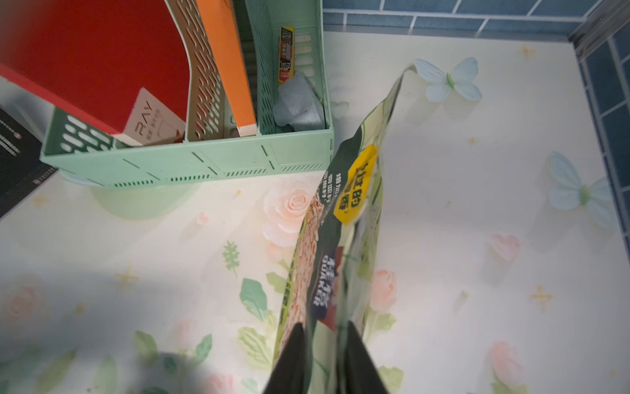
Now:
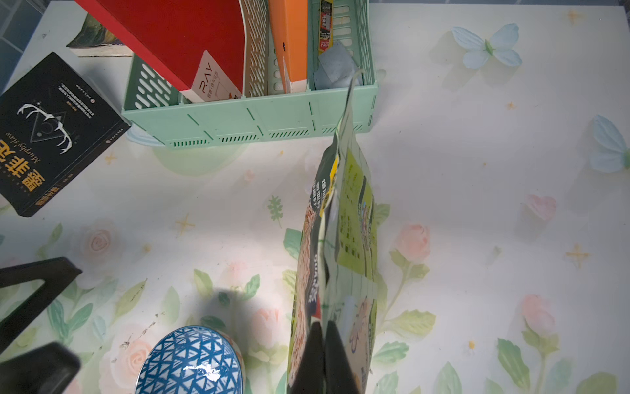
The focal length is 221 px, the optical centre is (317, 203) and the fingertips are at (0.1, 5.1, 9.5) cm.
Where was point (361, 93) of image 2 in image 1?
[316, 137]
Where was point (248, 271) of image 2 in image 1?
[199, 330]
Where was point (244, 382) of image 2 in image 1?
out of view
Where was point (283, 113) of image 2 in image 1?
[235, 155]
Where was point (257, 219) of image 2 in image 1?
[210, 268]
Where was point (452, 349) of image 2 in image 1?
out of view
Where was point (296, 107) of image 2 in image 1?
[247, 149]
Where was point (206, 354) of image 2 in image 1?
out of view
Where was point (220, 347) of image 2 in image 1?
out of view
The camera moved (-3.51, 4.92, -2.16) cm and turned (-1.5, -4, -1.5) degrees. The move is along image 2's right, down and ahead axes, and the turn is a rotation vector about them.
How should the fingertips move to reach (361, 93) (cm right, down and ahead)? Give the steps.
In image 1: (316, 137)
Lens distortion: small, but non-square pixels can throw off triangulation
Depth by eye ≈ 27.5 cm
Right of the camera ≈ 5.4 cm
Down from the camera ≈ -12.9 cm
From the fingertips = (right, down, depth) − fingertips = (5.4, -12.9, 27.5) − (0.1, 5.1, 9.5) = (5.3, -18.0, 18.0) cm
Would closing now pinch that exact spot? no
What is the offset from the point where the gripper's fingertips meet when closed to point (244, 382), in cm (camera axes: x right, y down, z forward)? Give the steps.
In image 1: out of view, so can't triangulate
Depth by eye ≈ 24.7 cm
Right of the camera ≈ -8.2 cm
Down from the camera ≈ 18.5 cm
From the fingertips = (right, down, depth) − fingertips = (-8.2, 18.5, 24.7) − (0.1, 5.1, 9.5) = (-8.3, 13.4, 15.2) cm
Would closing now pinch that exact spot? no
